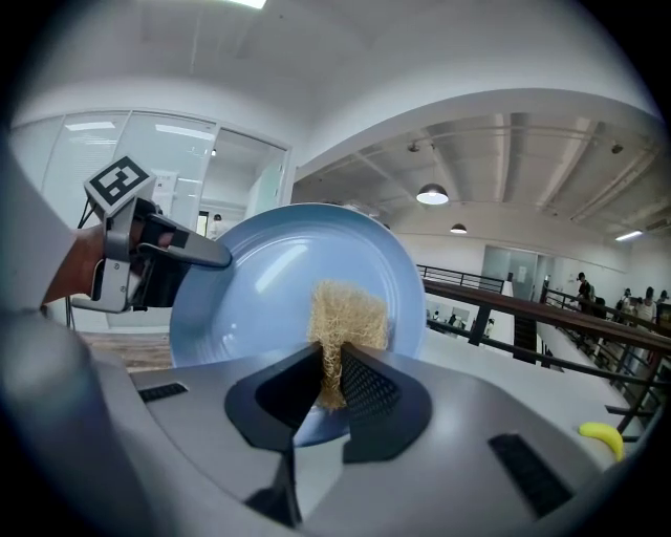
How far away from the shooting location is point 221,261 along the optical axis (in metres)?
0.175

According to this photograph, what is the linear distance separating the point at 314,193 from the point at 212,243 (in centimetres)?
564.6

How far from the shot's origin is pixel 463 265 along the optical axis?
4.978 m

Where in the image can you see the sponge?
(346, 319)

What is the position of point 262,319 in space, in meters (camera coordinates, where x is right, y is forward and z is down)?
(-0.089, 0.179, 0.065)

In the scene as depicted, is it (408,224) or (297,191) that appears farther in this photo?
(408,224)

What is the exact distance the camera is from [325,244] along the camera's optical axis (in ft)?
0.659

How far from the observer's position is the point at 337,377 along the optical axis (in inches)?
3.95

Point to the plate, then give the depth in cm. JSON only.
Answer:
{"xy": [261, 282], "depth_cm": 19.4}

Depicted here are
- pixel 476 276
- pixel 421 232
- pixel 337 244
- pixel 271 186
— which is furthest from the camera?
pixel 421 232

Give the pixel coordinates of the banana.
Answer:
(603,438)

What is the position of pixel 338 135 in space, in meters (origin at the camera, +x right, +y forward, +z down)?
(0.030, 1.424, -1.410)

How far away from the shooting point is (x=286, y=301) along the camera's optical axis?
18.6cm

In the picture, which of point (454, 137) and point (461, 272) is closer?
point (454, 137)

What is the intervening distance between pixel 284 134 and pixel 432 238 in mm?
6299

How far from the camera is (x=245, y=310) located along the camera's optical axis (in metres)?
0.182

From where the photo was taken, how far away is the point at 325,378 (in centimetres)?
10.1

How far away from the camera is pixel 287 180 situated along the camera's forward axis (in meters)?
1.944

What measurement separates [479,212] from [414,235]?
2.754 m

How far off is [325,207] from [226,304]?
18.4 cm
